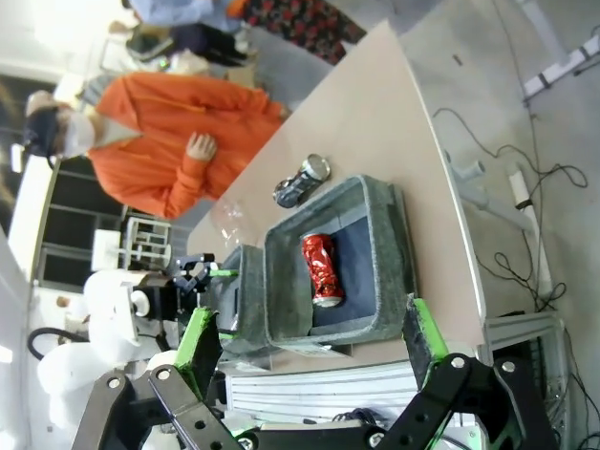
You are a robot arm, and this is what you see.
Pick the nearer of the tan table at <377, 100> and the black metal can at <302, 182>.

tan table

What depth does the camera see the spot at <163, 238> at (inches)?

206.9

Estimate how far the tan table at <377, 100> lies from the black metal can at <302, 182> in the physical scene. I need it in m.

0.214

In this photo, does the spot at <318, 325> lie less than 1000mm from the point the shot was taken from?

yes

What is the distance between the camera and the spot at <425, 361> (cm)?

10.8

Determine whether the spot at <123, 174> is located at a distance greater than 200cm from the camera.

no

